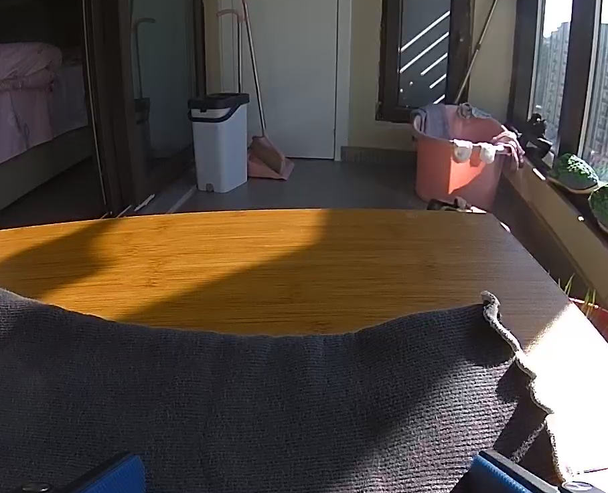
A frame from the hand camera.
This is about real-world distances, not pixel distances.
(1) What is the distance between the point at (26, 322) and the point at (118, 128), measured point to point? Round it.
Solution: 5 feet.
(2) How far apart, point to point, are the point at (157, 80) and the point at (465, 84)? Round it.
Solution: 5 feet.
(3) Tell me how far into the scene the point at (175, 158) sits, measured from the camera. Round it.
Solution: 7 feet.
